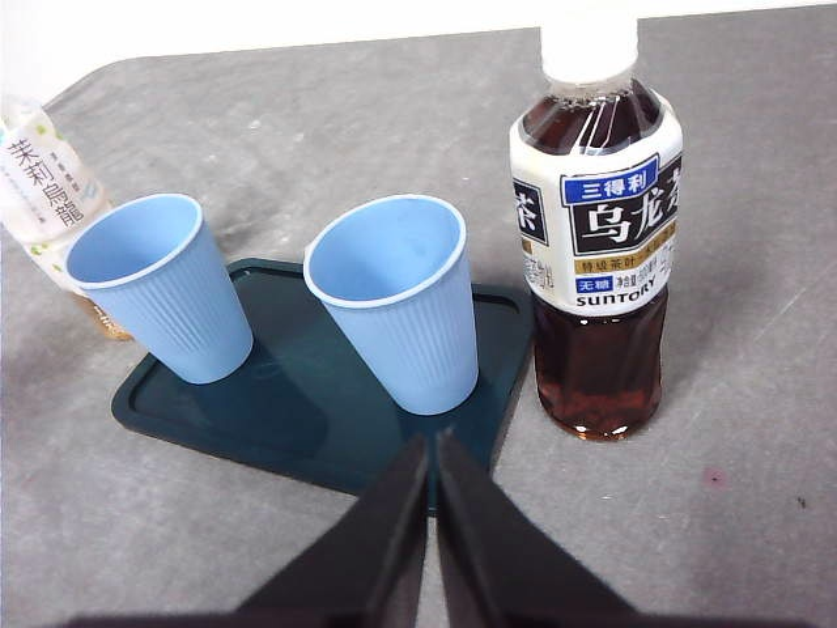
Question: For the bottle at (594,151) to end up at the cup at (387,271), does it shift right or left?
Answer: Left.

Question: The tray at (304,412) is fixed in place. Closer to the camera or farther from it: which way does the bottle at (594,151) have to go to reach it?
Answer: Farther.

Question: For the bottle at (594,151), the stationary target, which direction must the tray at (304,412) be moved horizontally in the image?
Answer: Right.

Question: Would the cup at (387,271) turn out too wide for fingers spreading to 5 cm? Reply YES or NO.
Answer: YES.

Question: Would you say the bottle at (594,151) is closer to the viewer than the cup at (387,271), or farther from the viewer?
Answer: Closer.

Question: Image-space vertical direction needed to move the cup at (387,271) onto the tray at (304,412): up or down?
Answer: Down.

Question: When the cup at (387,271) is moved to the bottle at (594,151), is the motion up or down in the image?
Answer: Up.

